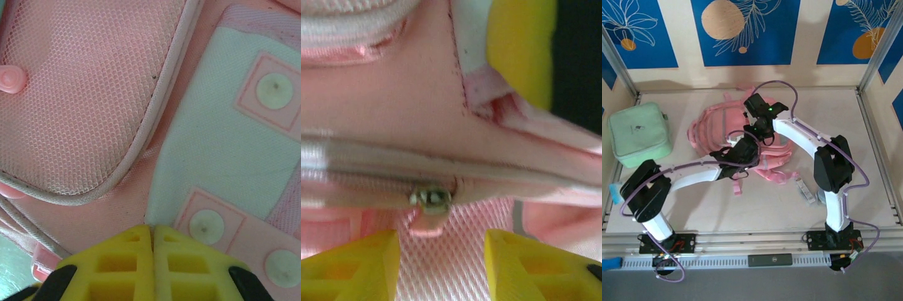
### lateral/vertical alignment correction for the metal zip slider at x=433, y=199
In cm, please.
Jog 0.3 centimeters to the left and 2.8 centimeters up.

